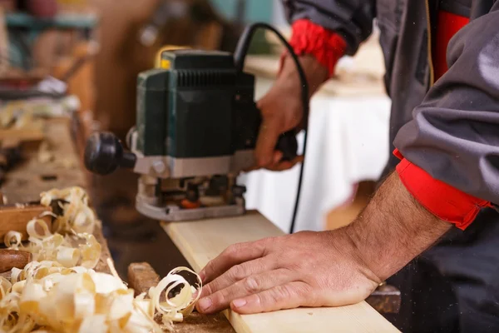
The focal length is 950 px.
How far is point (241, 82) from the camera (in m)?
1.221
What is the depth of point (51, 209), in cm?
116.8
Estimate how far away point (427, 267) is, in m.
1.188
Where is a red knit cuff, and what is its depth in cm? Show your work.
Location: (439, 195)
Endpoints: (393, 154), (474, 218)
Apparent size = sqrt((474 - 393)**2 + (218 - 154)**2) = 103 px
True size ~ 10.5 cm
Depth = focal length * true size / apparent size = 950 * 10.5 / 103 = 96.8 cm
